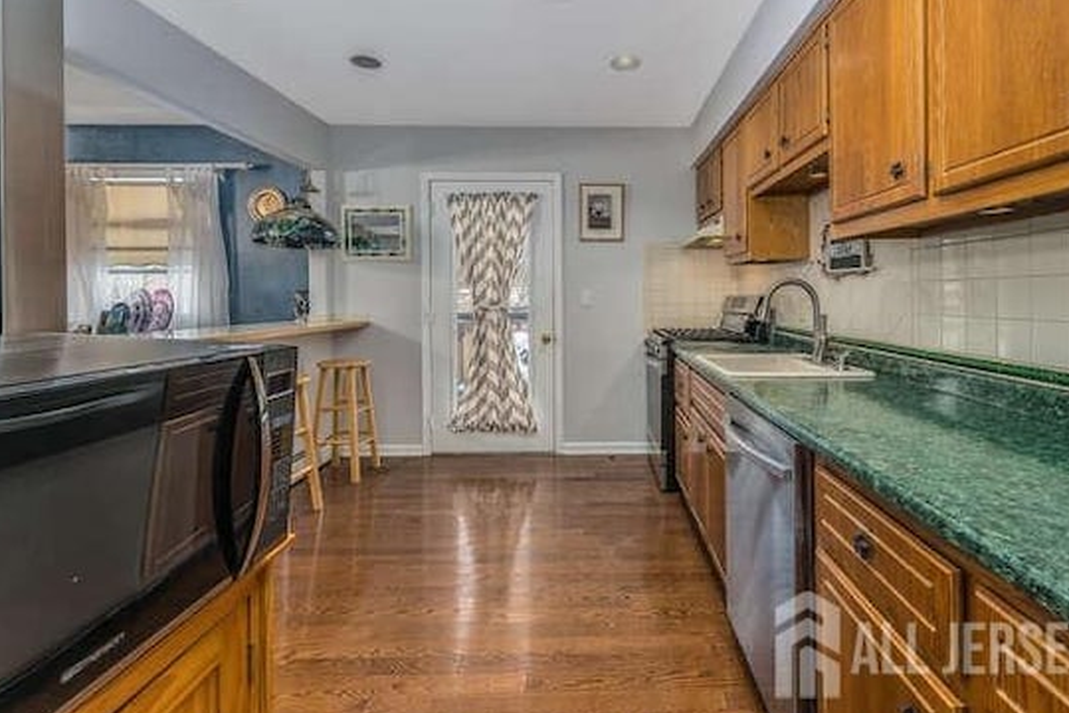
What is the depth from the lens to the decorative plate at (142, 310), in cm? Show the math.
Edge pixels: (139, 288), (142, 333)
Actual span across the line of sight ~ 30.0 cm
Apparent span = sqrt((142 - 139)**2 + (333 - 288)**2) = 45 px
Focal length ~ 620 px
Depth = focal length * actual span / apparent span = 620 * 30.0 / 45 = 413.3 cm
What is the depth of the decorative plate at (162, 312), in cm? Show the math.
Edge pixels: (163, 287), (162, 331)
Actual span across the line of sight ~ 30.9 cm
Apparent span = sqrt((163 - 162)**2 + (331 - 287)**2) = 44 px
Depth = focal length * actual span / apparent span = 620 * 30.9 / 44 = 435.4 cm
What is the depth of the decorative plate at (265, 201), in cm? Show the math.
Edge pixels: (247, 209), (286, 194)
Actual span across the line of sight ~ 31.3 cm
Apparent span = sqrt((286 - 247)**2 + (209 - 194)**2) = 42 px
Depth = focal length * actual span / apparent span = 620 * 31.3 / 42 = 462.0 cm
